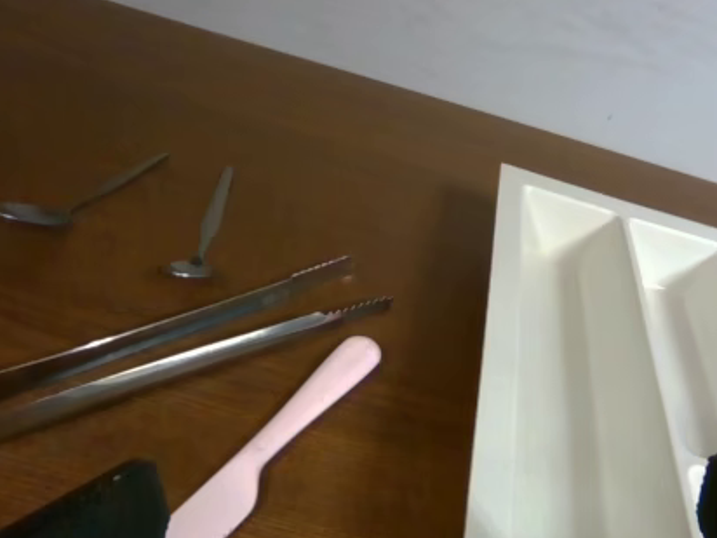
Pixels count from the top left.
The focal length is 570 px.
Which of the gripper's sides, left or right, faces the pink knife at (209, 517) from the wrist camera's view? Return JSON. Answer: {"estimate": "left"}
If a divider were set up midway between the pink knife at (209, 517) and the spoon at (23, 213), which compartment would the pink knife at (209, 517) end up in, from the camera's view: right or left? Return JSON. Answer: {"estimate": "right"}
Would the spoon at (23, 213) get closer to the centre if the camera's view shifted left? Return JSON. Answer: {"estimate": "yes"}
